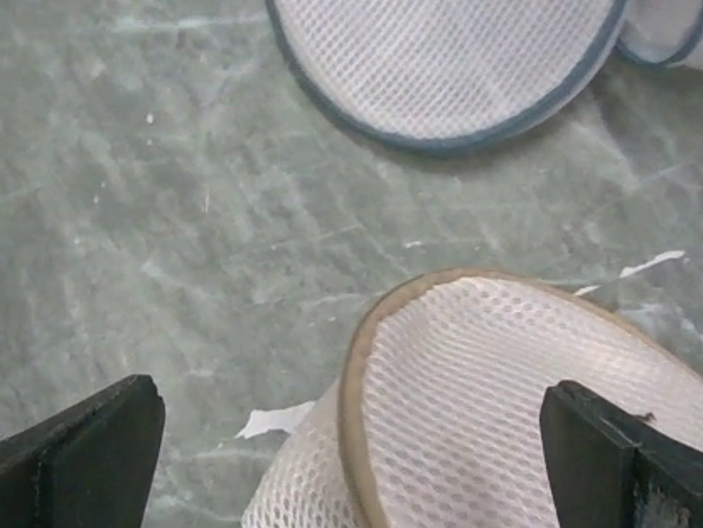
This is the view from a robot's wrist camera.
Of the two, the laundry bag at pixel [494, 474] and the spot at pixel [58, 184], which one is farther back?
the spot at pixel [58, 184]
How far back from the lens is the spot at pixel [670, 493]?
approx. 81 millimeters
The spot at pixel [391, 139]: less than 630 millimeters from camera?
yes
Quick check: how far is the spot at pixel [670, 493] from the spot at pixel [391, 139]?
approx. 254 millimeters
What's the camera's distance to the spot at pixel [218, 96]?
approx. 342 millimeters
